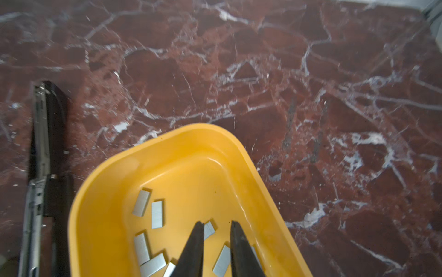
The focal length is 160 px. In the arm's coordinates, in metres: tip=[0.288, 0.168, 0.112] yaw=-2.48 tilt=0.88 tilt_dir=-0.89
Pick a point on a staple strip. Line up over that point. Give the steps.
Staple strip: at (209, 230)
Where the gripper would land: (215, 220)
Offset right in the picture ≈ -0.007 m
Offset up in the picture ≈ -0.009 m
Picture right, in the arm's axes = (cos(yaw), sin(yaw)) = (cos(-2.48), sin(-2.48)) = (-0.789, -0.614)
Picture up, in the arm's axes = (-sin(yaw), cos(yaw)) = (0.614, -0.789)
Move = offset right · picture right + offset up · picture up = -0.007 · (-0.789, -0.614) + (-0.009) · (0.614, -0.789) = (0.000, 0.011) m
Goal = tip + move = (0.288, 0.168) + (0.000, 0.011) = (0.288, 0.179) m
Length of the move = √(0.000² + 0.011²) = 0.011 m
Lined up before the move (within 0.02 m)? 0.011 < 0.02, so yes
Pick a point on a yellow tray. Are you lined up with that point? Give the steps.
Yellow tray: at (112, 172)
Where the gripper would land: (215, 220)
Offset right in the picture ≈ -0.102 m
Offset up in the picture ≈ 0.044 m
Picture right, in the arm's axes = (cos(yaw), sin(yaw)) = (cos(-2.48), sin(-2.48)) = (-0.789, -0.614)
Picture up, in the arm's axes = (-sin(yaw), cos(yaw)) = (0.614, -0.789)
Move = offset right · picture right + offset up · picture up = -0.102 · (-0.789, -0.614) + 0.044 · (0.614, -0.789) = (0.107, 0.028) m
Goal = tip + move = (0.288, 0.168) + (0.107, 0.028) = (0.395, 0.196) m
Length of the move = √(0.107² + 0.028²) = 0.111 m
Lined up (within 0.02 m)? 0.111 ≥ 0.02, so no
